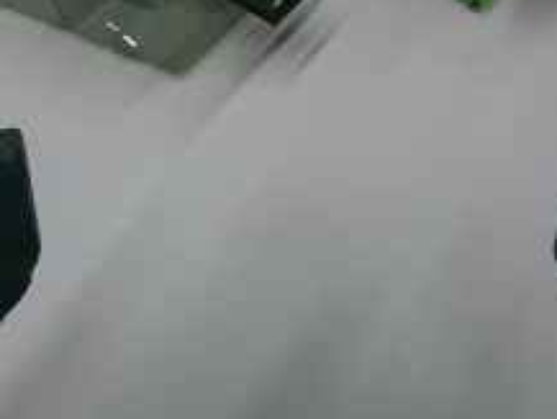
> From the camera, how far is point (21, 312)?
approximately 15.5 cm
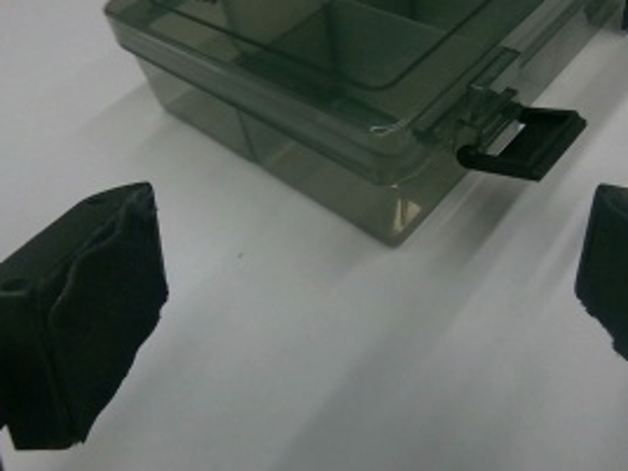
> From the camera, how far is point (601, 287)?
approximately 8.8 cm
